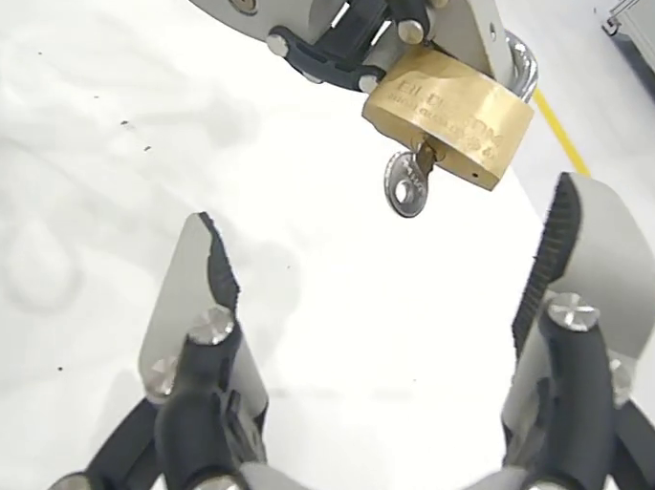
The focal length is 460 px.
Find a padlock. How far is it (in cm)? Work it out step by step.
Location: (431, 98)
Opposite edges: (385, 76), (515, 151)
Apparent size = sqrt((515 - 385)**2 + (151 - 76)**2) = 150 px
Actual size ~ 4.9 cm
Distance = focal length * actual size / apparent size = 460 * 4.9 / 150 = 15.0 cm
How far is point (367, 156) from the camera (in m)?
0.400
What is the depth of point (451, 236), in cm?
40.4
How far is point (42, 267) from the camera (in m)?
0.237
